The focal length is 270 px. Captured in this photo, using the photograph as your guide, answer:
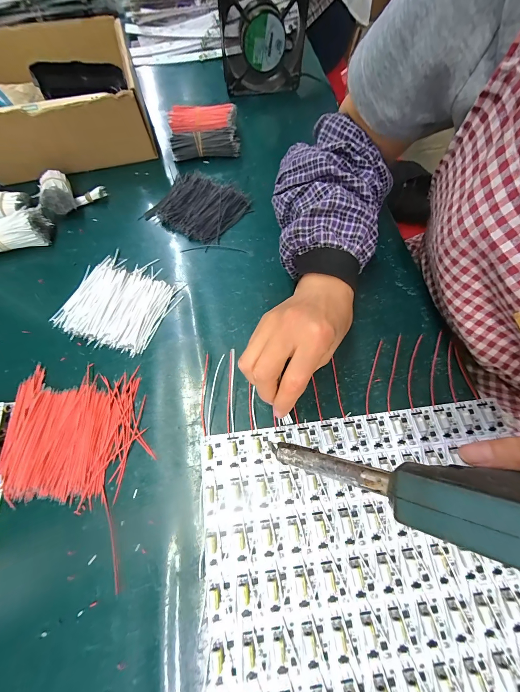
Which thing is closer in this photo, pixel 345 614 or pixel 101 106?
pixel 345 614

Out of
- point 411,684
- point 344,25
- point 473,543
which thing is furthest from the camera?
point 344,25

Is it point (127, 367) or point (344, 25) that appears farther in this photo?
point (344, 25)

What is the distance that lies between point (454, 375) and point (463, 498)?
0.197 metres

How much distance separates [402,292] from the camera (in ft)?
1.018

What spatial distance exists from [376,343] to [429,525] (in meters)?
0.188

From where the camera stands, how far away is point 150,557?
219 mm

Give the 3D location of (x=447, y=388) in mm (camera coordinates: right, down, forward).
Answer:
(190, 43, 272)

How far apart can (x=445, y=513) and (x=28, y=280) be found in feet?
1.426

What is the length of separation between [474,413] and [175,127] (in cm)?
51.2

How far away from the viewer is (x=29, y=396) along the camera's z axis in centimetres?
25.6

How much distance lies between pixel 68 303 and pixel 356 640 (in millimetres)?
400

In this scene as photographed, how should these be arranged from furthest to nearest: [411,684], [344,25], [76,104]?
[344,25] → [76,104] → [411,684]

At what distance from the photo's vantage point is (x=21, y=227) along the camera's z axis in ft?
0.990

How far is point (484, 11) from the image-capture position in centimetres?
16.3

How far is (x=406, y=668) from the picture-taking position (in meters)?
0.194

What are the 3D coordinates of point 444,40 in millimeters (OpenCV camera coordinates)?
(124, -205, 179)

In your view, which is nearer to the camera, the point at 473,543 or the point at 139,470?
the point at 473,543

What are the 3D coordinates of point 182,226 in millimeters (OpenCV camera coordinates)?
(-97, -149, 333)

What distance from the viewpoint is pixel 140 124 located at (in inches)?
13.27

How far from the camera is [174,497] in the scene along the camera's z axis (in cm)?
23.4

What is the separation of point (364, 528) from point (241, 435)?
129mm

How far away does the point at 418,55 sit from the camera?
0.196m
